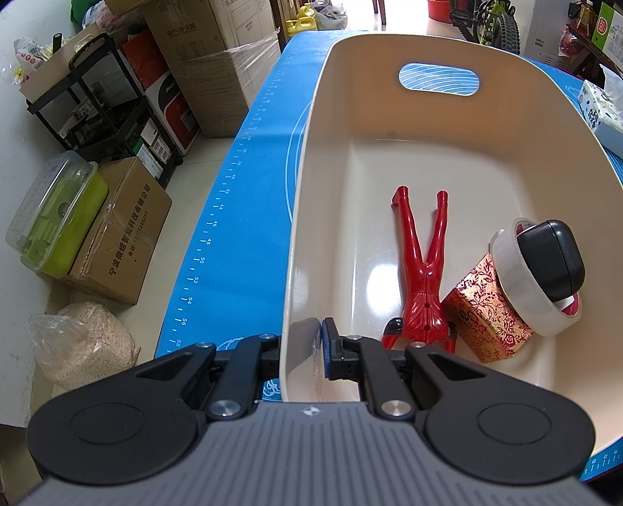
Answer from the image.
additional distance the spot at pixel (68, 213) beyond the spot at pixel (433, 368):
0.447 m.
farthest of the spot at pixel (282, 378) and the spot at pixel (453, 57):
The spot at pixel (453, 57).
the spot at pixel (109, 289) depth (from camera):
0.631 m.
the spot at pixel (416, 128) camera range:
0.265 m.
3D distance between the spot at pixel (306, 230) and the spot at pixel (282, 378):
0.062 m.
